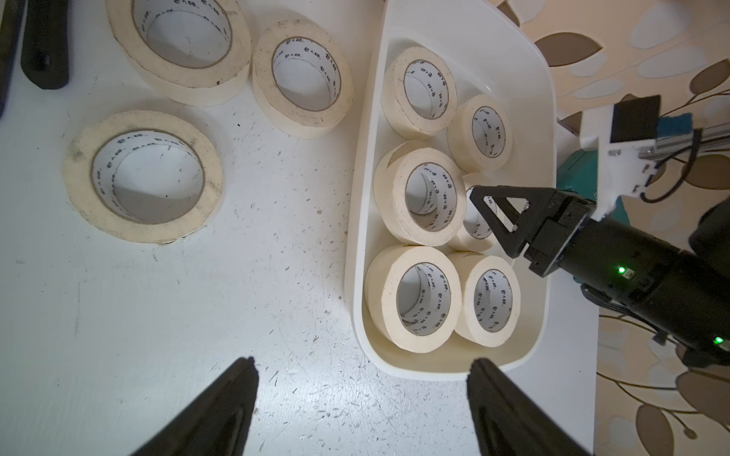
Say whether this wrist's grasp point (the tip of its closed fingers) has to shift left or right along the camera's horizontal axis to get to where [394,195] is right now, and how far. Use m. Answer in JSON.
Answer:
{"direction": "right", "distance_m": 0.035}

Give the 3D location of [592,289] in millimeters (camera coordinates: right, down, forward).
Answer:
(215, 55, 239)

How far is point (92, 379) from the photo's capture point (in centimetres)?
22.9

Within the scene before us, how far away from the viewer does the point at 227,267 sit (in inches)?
11.01

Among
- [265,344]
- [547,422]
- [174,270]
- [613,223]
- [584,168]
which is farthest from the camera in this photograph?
[584,168]

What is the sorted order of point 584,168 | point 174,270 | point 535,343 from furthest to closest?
point 584,168 → point 535,343 → point 174,270

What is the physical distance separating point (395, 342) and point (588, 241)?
0.203 meters

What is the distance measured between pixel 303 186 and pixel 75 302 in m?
0.233

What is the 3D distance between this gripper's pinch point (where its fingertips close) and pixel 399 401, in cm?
32.8

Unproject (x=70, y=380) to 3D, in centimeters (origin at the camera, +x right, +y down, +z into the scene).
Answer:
(-25.7, 12.6, 22.3)

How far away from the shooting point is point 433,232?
31.1 cm

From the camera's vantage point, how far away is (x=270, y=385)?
0.292m

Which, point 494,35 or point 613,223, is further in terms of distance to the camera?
point 494,35

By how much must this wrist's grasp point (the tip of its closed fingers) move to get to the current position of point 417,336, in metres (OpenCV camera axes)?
(0.061, 0.066, 0.195)

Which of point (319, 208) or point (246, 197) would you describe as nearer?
point (246, 197)

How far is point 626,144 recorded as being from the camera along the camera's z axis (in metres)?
0.211

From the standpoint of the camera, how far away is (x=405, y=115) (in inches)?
13.58

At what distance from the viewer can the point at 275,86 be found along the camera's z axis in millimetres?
276

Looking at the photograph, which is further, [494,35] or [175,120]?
[494,35]

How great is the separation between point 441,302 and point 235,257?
0.253 m

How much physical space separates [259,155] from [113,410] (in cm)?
26.8

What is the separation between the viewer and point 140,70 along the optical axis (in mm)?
235

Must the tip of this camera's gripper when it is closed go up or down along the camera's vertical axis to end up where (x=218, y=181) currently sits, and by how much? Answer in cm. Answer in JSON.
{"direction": "up", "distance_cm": 9.2}

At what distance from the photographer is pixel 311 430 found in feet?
1.017

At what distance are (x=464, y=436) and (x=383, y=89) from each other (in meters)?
0.520

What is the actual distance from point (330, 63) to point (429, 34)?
7.16 inches

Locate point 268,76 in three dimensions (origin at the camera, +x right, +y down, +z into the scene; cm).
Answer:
(-10.2, -15.2, 27.4)
